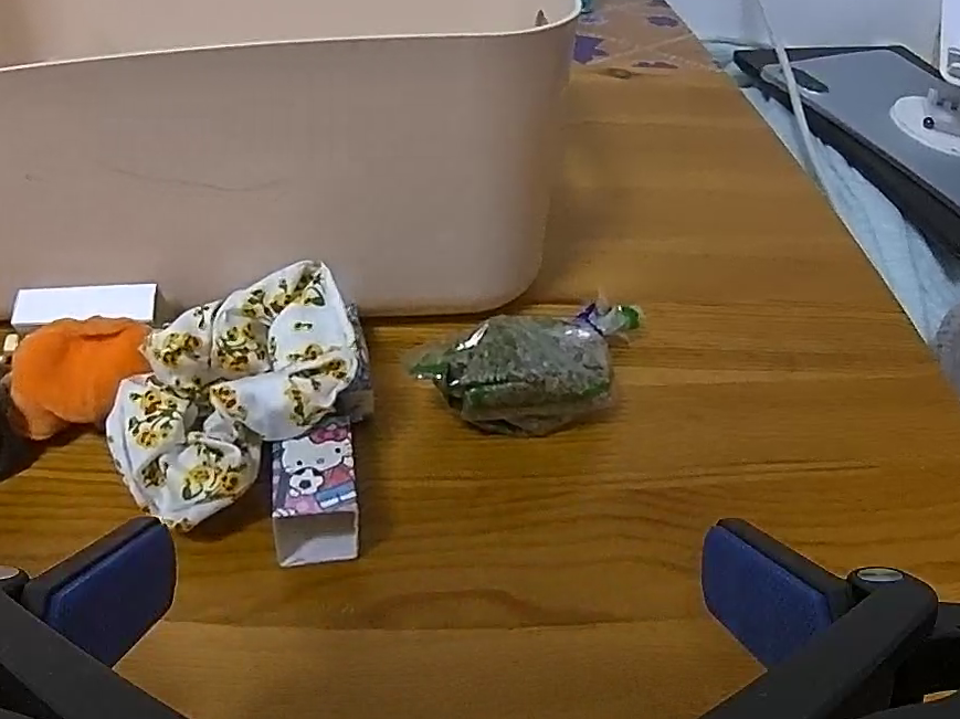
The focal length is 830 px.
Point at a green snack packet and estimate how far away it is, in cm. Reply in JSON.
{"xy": [521, 378], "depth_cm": 25.6}
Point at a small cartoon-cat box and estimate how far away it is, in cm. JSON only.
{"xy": [317, 494], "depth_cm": 21.8}
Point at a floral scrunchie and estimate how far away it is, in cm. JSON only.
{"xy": [234, 400], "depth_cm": 22.7}
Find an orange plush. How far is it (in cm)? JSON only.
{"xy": [74, 372], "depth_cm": 24.7}
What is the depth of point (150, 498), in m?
0.22
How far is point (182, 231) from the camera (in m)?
0.27
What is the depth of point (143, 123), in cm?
24.3
